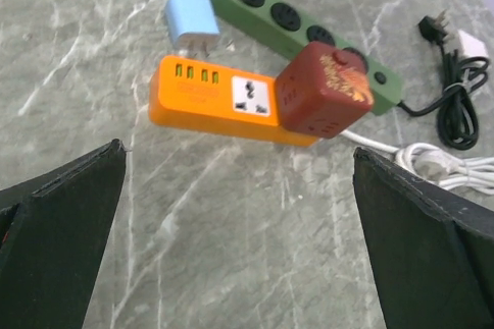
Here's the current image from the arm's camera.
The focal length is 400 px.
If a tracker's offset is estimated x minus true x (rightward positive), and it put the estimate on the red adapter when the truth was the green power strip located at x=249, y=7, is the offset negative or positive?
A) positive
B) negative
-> A) positive
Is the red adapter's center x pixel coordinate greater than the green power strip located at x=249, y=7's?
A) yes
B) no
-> A) yes
